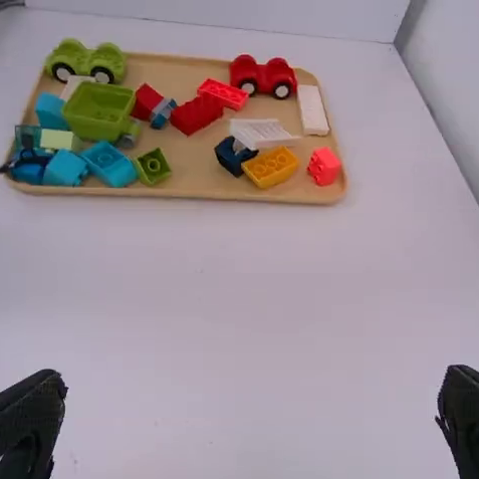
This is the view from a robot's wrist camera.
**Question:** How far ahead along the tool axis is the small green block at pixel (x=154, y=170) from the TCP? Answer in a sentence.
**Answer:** In the gripper's forward direction, the gap from the tips to the small green block at pixel (x=154, y=170) measures 0.345m.

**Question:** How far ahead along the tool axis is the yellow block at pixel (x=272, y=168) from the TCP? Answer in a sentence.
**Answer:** In the gripper's forward direction, the gap from the tips to the yellow block at pixel (x=272, y=168) measures 0.370m.

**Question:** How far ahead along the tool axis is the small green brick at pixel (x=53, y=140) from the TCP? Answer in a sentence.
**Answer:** In the gripper's forward direction, the gap from the tips to the small green brick at pixel (x=53, y=140) measures 0.344m.

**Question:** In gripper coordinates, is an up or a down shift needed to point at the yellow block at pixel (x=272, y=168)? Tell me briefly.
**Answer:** It's down.

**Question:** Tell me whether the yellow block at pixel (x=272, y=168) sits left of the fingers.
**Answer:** No.

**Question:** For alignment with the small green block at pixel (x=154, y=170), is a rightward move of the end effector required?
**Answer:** No.

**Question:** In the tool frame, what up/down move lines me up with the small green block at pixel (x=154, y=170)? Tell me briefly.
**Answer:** It's 0.039m down in the gripper's frame.

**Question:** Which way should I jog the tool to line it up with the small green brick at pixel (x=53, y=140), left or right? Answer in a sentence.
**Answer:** In the photo, the small green brick at pixel (x=53, y=140) is found to the left of the gripper.

